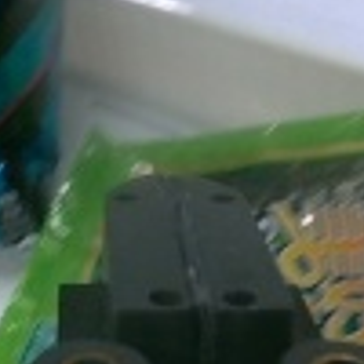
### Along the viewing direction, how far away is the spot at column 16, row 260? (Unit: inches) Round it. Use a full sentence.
The distance between the lens and the spot at column 16, row 260 is 9 inches.

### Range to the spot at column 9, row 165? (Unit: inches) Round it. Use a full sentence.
The z-distance from the camera to the spot at column 9, row 165 is 8 inches.

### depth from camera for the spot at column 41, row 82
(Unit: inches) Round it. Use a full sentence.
Measured from the camera, the spot at column 41, row 82 is 8 inches away.

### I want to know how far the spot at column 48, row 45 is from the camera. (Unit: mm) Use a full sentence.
The z-distance from the camera to the spot at column 48, row 45 is 214 millimetres.

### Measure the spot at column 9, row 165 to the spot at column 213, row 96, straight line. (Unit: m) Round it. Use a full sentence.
A straight line from the spot at column 9, row 165 to the spot at column 213, row 96 would be 0.07 metres long.

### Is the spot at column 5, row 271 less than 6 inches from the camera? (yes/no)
No

